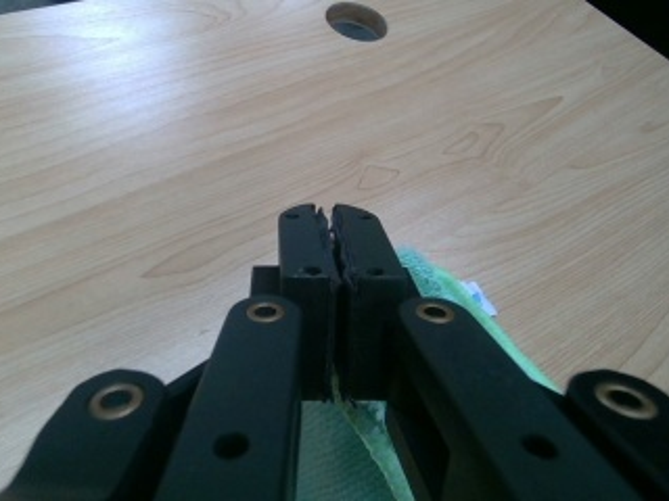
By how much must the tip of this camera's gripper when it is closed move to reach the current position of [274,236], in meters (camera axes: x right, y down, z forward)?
(-0.026, -0.002, 0.121)

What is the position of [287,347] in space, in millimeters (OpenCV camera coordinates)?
(-7, 15, 68)

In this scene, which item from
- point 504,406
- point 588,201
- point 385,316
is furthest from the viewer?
point 588,201

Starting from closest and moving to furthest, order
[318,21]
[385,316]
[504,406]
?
1. [504,406]
2. [385,316]
3. [318,21]

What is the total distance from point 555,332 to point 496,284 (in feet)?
0.12

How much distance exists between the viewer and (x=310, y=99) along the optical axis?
28.9 centimetres

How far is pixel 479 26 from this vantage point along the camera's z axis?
0.39 meters

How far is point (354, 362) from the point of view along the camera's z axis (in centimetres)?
8.6

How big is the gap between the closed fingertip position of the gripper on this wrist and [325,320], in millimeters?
28

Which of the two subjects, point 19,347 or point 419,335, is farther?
point 19,347

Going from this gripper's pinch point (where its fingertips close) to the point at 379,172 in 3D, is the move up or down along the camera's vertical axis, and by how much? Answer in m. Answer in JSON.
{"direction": "up", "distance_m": 0.041}

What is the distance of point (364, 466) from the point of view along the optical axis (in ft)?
0.36

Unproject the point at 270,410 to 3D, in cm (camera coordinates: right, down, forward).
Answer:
(-0.8, 2.0, 5.6)

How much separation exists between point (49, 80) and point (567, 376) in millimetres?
320

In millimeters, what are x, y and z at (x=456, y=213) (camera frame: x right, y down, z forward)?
(69, -21, 267)

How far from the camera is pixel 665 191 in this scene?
325mm

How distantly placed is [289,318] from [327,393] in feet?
0.07

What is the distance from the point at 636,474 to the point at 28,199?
0.792ft

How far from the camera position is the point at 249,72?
0.29 meters

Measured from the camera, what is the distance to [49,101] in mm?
238

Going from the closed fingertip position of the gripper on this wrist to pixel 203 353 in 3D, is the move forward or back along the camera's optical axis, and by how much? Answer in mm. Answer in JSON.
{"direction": "forward", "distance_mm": 82}

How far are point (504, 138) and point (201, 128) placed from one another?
19.8 cm

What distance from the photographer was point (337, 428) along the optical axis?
11.3 cm

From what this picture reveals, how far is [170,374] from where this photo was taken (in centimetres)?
18.1

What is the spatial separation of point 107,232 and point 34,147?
0.220ft

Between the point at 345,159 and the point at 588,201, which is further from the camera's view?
the point at 588,201

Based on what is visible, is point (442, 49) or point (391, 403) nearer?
point (391, 403)
